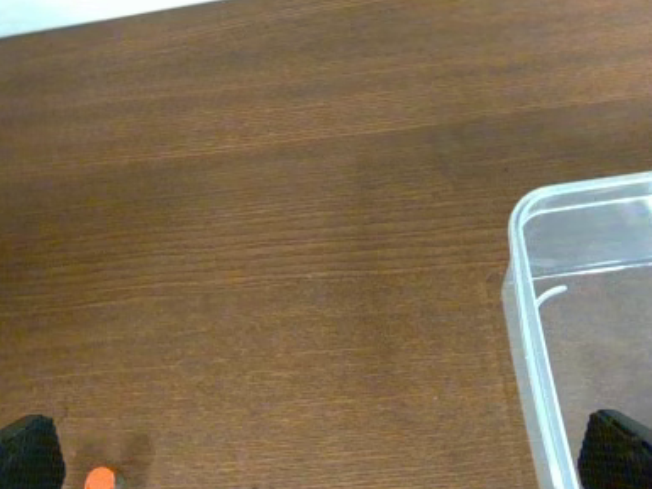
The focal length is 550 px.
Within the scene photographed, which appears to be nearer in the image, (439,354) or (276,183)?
(439,354)

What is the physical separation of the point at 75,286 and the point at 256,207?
0.440 ft

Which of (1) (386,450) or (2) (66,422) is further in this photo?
(2) (66,422)

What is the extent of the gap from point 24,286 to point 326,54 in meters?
0.273

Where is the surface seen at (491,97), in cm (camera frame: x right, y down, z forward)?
(11.5, -10.2, 38.1)

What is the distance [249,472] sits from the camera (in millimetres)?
309

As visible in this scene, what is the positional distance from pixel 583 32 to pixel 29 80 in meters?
0.432

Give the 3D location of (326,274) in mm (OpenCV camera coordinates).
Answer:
(0, 19, 348)

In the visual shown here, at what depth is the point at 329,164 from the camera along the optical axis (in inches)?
14.90

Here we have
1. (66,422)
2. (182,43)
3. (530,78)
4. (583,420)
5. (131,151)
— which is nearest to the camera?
(583,420)

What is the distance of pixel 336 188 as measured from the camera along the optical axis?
1.216 feet

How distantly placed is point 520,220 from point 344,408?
15.0cm

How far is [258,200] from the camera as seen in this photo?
1.233ft

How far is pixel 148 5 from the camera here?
0.457m

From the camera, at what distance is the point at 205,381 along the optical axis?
33.3 centimetres

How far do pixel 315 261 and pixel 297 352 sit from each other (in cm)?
5.9

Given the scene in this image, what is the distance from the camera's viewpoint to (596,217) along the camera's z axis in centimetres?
25.9

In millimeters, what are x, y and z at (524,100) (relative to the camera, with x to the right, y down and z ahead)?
(136, -99, 376)

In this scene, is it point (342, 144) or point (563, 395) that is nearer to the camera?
point (563, 395)

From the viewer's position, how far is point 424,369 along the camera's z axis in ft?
1.040

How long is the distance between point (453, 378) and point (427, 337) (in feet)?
0.089

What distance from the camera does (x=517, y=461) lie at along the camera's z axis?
0.292 meters

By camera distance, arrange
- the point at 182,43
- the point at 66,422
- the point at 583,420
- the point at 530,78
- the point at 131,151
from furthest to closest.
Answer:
the point at 182,43, the point at 131,151, the point at 530,78, the point at 66,422, the point at 583,420
